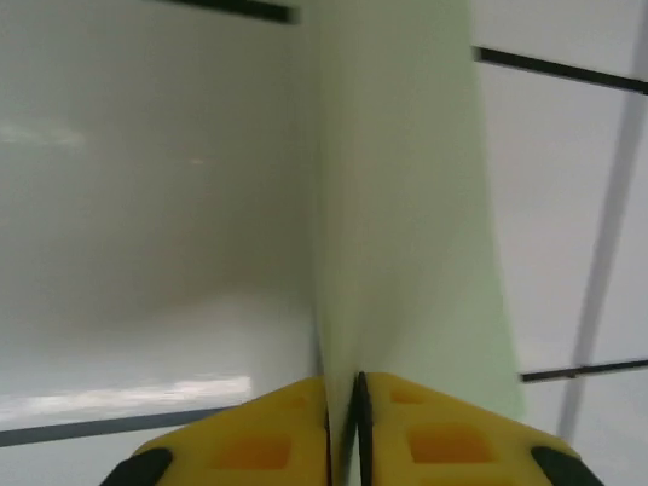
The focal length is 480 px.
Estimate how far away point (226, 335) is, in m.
0.120
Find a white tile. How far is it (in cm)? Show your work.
Position in the image: (551, 126)
Edges: (509, 309), (553, 79)
Apparent size = sqrt((553 - 509)^2 + (309 - 79)^2) = 234 px
Physical size ≈ 7.2 cm
Depth = focal length * physical size / apparent size = 480 * 7.2 / 234 = 14.8 cm
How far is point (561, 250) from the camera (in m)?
0.156
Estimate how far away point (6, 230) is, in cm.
9.8
